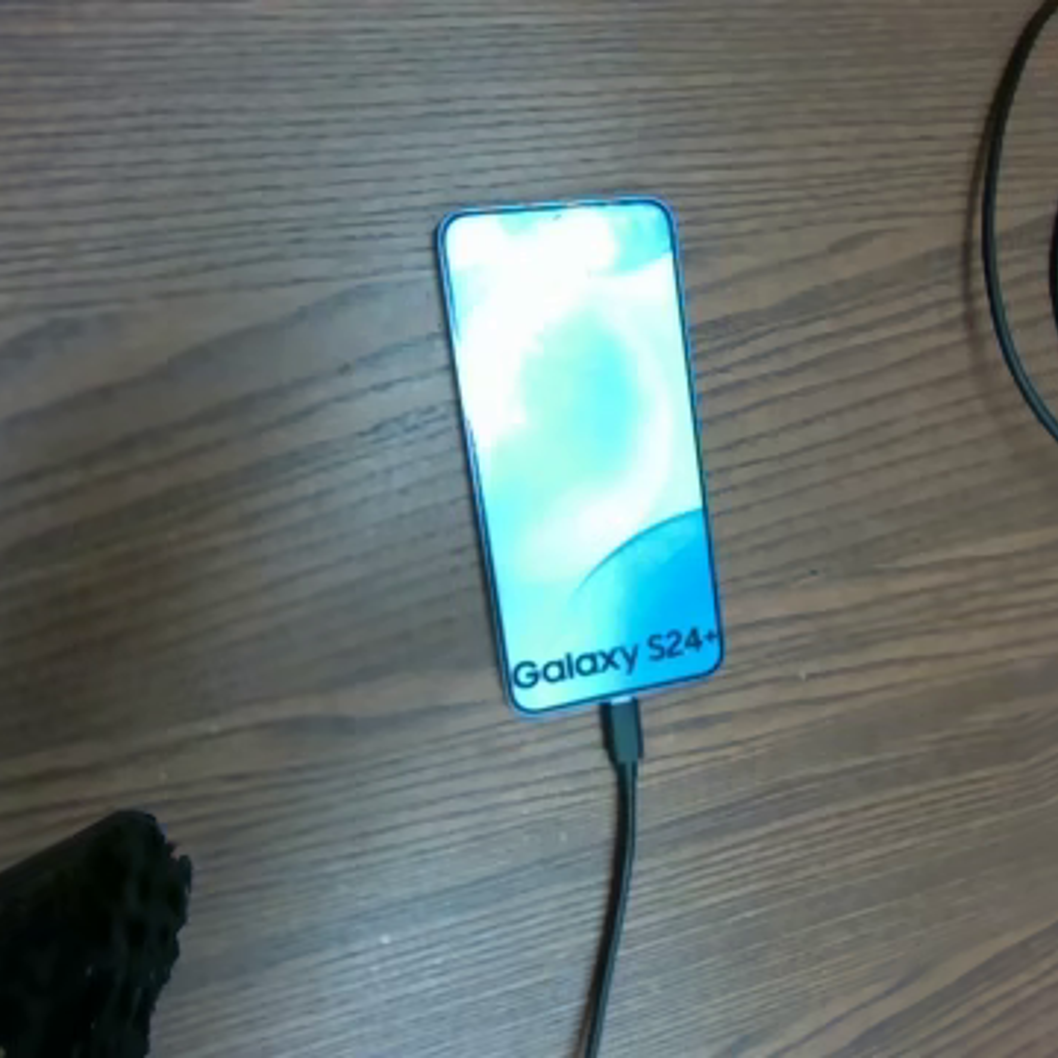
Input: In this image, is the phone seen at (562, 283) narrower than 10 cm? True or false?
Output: True.
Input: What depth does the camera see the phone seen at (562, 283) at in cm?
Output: 30
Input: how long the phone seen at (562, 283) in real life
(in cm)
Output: 16
